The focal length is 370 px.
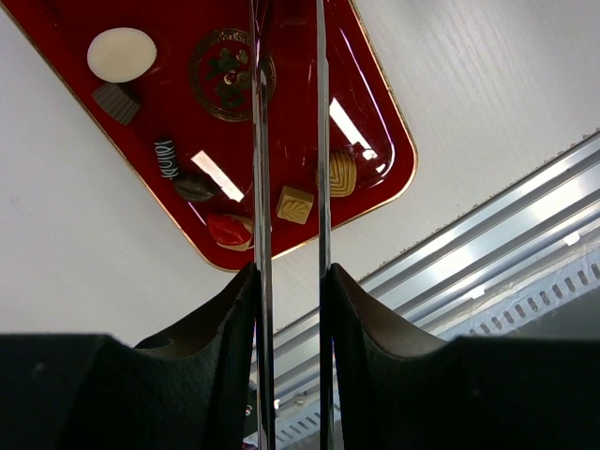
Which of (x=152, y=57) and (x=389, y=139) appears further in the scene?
(x=389, y=139)

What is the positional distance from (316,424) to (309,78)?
329 millimetres

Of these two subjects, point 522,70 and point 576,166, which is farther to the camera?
point 576,166

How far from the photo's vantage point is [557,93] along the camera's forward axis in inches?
9.48

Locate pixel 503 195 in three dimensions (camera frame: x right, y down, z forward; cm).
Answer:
(15.2, -2.4, 27.3)

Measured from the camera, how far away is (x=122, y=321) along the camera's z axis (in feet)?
1.070

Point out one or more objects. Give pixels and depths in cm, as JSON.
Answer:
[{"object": "dark red tray", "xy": [370, 122], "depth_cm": 24.7}, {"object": "tan square", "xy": [294, 205], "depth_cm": 26.1}, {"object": "cream round", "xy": [122, 52], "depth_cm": 21.1}, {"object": "dark square", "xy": [116, 100], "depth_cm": 22.4}]

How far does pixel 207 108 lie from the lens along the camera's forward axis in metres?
0.242

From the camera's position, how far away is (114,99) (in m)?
0.224

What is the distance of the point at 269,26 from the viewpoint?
0.221 meters

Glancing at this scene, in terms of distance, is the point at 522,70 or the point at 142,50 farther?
the point at 522,70

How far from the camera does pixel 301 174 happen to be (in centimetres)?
26.3

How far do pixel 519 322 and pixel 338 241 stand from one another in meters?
0.185

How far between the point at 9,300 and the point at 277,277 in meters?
0.234

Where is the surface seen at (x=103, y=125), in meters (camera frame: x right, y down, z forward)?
(-0.125, -0.065, 0.231)

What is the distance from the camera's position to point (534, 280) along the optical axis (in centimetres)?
30.7

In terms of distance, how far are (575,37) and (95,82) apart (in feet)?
0.984

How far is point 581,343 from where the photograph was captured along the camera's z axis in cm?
3.5
